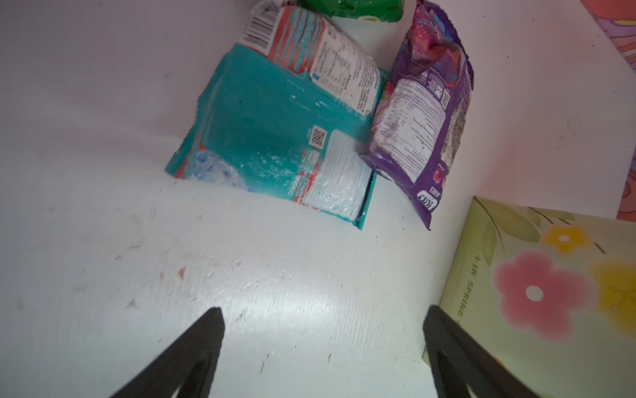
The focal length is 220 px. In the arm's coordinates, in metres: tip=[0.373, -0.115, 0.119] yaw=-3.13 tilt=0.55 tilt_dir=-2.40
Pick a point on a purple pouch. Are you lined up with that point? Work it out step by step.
Purple pouch: pixel (422, 105)
Going straight down, the gripper lands at: (269, 246)
Error right in the picture ≈ 0.109 m
Error up in the picture ≈ 0.106 m
Picture right, in the arm's axes = (cos(yaw), sin(yaw)) = (cos(-3.13), sin(-3.13)) = (-1.000, -0.012)
Picture up, in the arm's axes = (-sin(yaw), cos(yaw)) = (0.012, -1.000)
Move = error right · picture right + error up · picture up = 0.109 · (-1.000, -0.012) + 0.106 · (0.012, -1.000) = (-0.108, -0.107) m
New position = tip + move = (0.373, -0.115) + (-0.108, -0.107) = (0.265, -0.222) m
Distance to move = √((-0.108)² + (-0.107)²) = 0.152 m
Lined up (within 0.02 m)? 0.152 ≥ 0.02, so no
